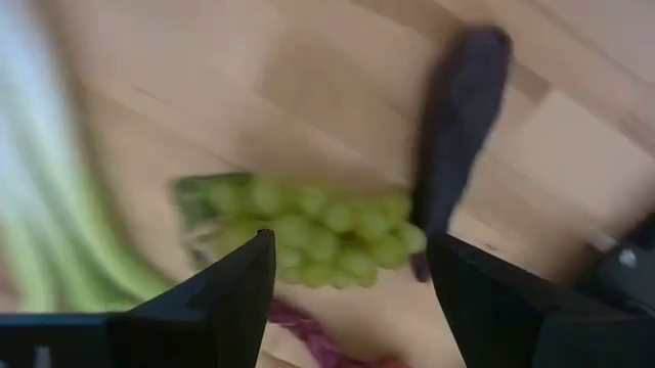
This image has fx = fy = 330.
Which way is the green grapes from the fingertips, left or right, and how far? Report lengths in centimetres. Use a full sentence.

With respect to the gripper tips, the lateral displacement of the green grapes is 2.0 cm left.

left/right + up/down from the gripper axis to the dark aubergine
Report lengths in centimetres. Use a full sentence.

In the wrist camera view, aligning the jaws with the dark aubergine takes a move of 6.2 cm right and 2.6 cm up.

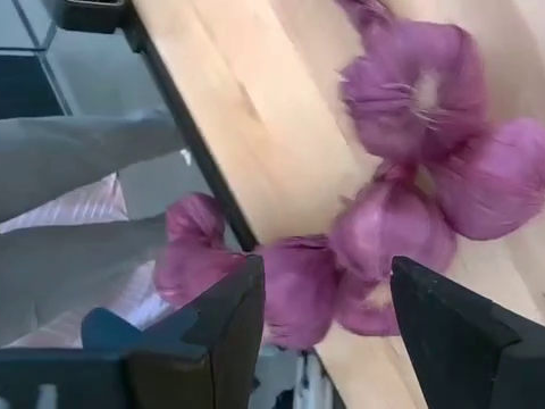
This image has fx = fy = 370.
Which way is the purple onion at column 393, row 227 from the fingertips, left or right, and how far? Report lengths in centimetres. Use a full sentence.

With respect to the gripper tips, the lateral displacement of the purple onion at column 393, row 227 is 2.2 cm right.

